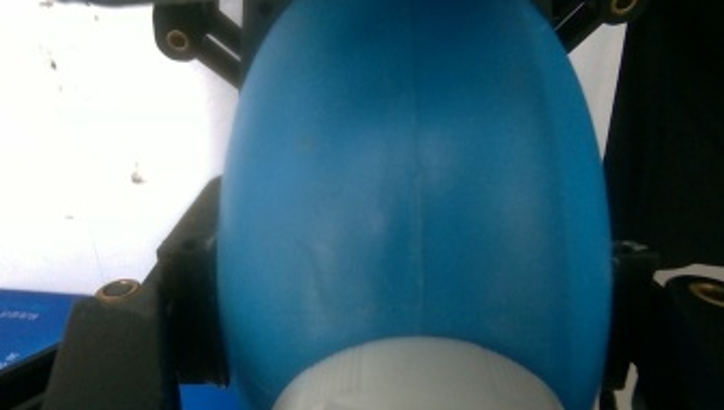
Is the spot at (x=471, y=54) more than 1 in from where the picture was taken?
yes
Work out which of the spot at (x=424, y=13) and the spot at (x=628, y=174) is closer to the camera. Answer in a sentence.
Weighing the spot at (x=424, y=13) against the spot at (x=628, y=174) for camera distance, the nearer is the spot at (x=424, y=13).
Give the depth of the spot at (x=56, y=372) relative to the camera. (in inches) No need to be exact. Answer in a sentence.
The spot at (x=56, y=372) sits 2 in from the camera.
